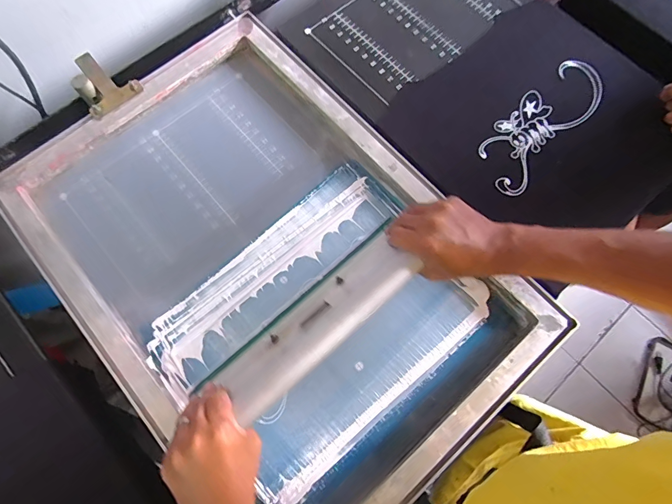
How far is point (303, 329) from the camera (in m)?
0.428
